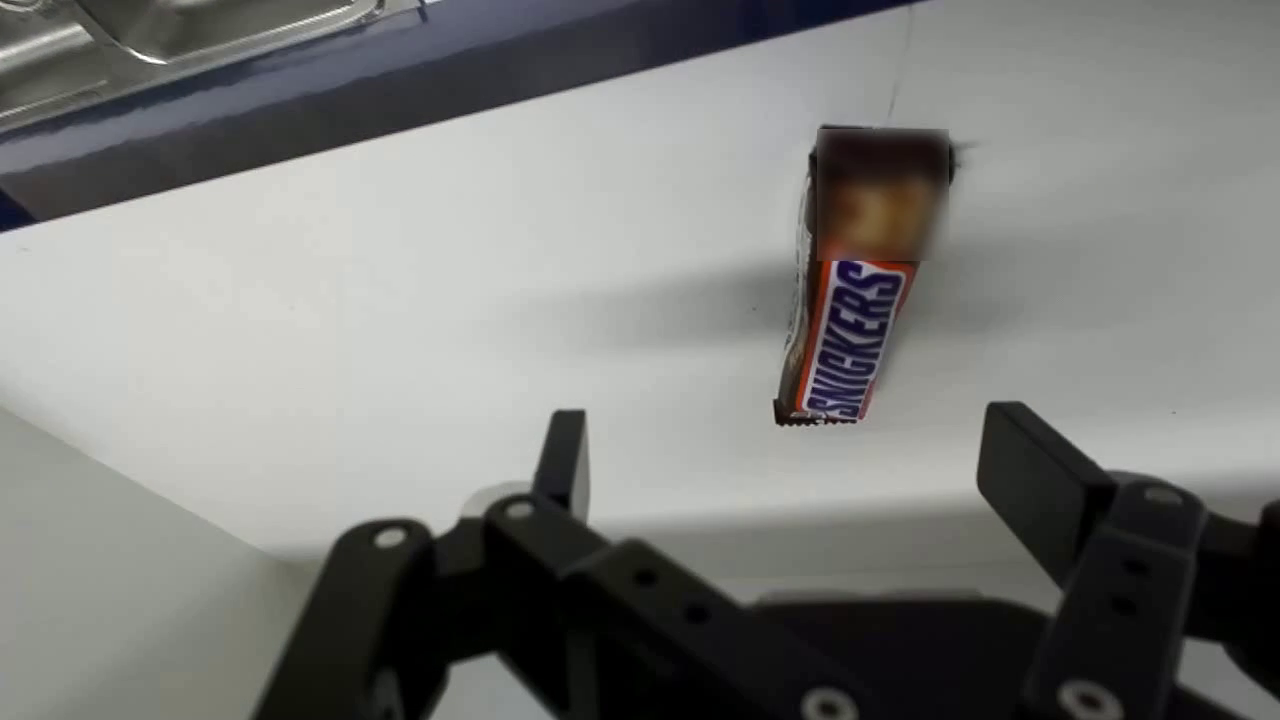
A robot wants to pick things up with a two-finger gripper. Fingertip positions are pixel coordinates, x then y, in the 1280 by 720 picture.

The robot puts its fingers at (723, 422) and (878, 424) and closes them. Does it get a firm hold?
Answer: No

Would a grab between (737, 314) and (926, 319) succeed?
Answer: Yes

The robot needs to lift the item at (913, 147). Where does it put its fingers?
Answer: [[759, 289], [918, 293]]

